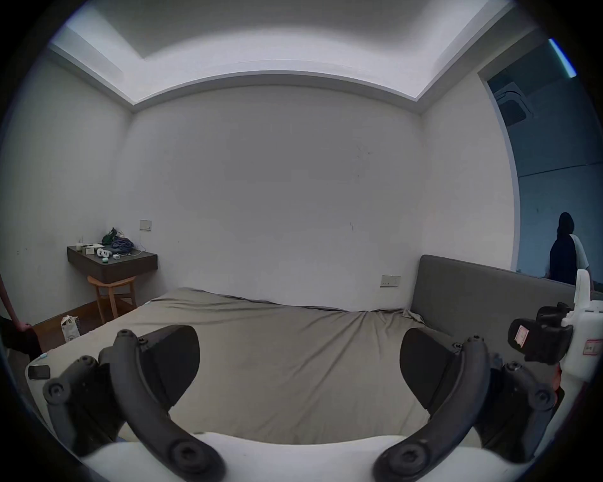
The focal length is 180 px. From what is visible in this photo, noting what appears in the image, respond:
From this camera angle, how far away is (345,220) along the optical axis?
1291 mm

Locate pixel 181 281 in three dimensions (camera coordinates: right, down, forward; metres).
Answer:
(-1.024, 0.349, 1.299)

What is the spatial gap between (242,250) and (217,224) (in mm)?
278

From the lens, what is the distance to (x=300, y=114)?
1233 mm

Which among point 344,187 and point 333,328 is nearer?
point 333,328

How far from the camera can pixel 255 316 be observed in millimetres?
1059

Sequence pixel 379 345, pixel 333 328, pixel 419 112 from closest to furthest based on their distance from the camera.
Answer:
1. pixel 379 345
2. pixel 333 328
3. pixel 419 112

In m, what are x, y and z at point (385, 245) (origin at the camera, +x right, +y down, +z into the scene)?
(0.650, 0.032, 1.305)

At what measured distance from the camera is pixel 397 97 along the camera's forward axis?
3.658 ft

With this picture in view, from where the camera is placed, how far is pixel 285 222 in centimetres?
128.6

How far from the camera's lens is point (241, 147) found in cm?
124.4

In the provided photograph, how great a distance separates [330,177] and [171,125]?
5.241 feet

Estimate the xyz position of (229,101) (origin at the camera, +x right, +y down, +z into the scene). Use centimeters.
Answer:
(-64.4, -124.9, 120.7)

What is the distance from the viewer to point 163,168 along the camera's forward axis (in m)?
1.234

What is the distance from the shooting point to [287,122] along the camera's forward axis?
4.057 feet

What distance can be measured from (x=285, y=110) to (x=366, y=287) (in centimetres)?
156.8

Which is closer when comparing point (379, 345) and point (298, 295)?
point (379, 345)

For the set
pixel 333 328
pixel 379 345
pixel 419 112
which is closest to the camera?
pixel 379 345

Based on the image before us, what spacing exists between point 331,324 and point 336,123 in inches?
58.91

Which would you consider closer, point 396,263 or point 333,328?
point 333,328

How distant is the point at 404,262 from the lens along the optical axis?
51.81 inches

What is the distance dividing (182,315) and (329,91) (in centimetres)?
202.2

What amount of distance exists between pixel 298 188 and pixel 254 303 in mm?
900
